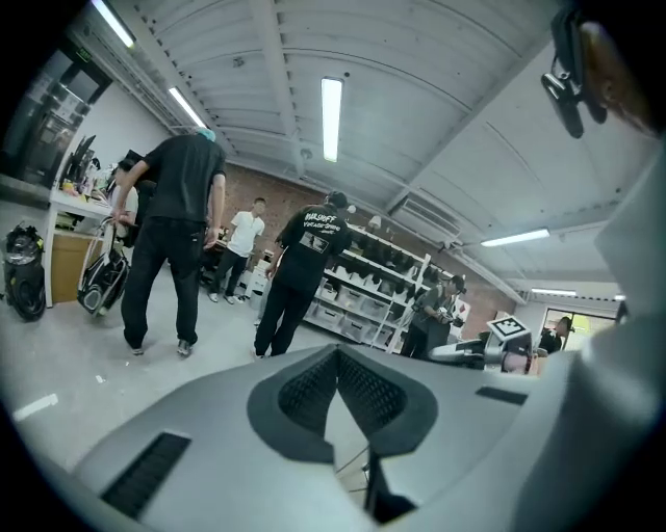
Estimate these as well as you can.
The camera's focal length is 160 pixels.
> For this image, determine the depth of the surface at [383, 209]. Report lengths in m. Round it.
3.2 m
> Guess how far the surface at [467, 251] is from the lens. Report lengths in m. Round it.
3.1 m
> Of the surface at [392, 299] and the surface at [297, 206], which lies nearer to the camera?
The surface at [392, 299]
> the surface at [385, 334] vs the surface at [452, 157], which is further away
The surface at [385, 334]
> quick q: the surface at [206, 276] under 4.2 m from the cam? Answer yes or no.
Yes
